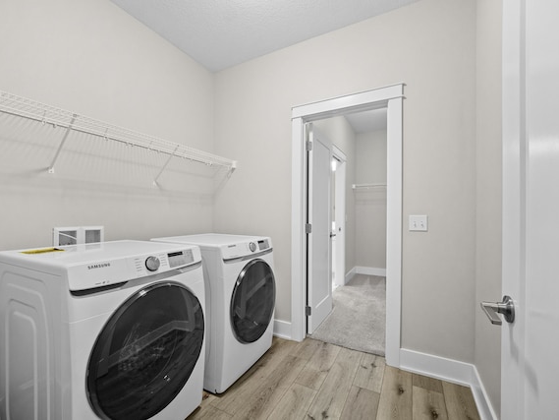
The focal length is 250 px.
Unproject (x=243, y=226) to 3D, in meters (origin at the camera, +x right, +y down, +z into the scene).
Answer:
(-0.36, 0.16, 2.47)

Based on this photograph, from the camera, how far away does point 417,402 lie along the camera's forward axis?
1513mm

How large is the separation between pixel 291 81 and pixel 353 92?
59 cm

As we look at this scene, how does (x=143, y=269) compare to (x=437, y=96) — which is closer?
(x=143, y=269)

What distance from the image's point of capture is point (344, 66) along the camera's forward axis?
2.06 m

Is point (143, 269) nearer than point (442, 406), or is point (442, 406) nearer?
point (143, 269)

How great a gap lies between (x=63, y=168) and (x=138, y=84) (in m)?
0.85

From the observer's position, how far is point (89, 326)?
887 mm

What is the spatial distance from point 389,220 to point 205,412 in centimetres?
168

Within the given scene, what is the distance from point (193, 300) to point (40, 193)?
3.54ft

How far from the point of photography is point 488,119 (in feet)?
4.53

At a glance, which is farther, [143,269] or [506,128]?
[143,269]

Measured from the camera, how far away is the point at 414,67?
1.82 m

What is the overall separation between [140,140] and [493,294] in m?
2.43

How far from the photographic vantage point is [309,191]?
7.56 feet

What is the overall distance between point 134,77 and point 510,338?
2.47m

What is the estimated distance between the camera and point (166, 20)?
192 centimetres

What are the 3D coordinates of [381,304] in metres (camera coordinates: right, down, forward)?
(1.26, 1.17, 3.16)

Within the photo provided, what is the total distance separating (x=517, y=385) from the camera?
1.91 ft

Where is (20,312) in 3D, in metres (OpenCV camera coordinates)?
(-1.05, 0.41, 0.99)

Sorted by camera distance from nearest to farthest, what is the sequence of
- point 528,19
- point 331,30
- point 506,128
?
point 528,19
point 506,128
point 331,30

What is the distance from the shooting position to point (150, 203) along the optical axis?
2.02 metres

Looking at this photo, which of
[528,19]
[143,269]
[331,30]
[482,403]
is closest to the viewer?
[528,19]
